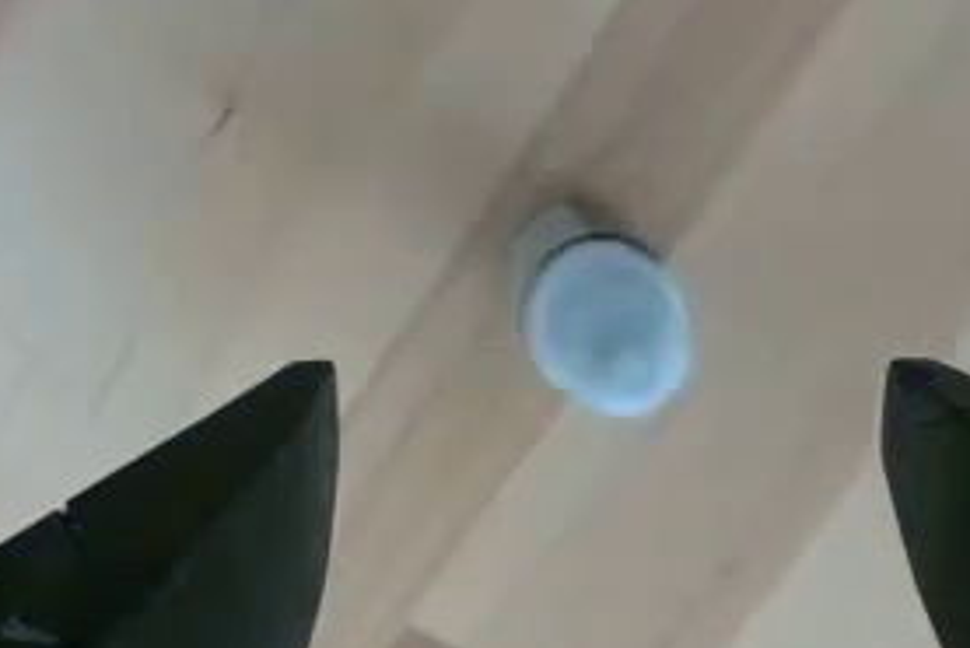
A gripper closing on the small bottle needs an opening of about 2 centimeters.
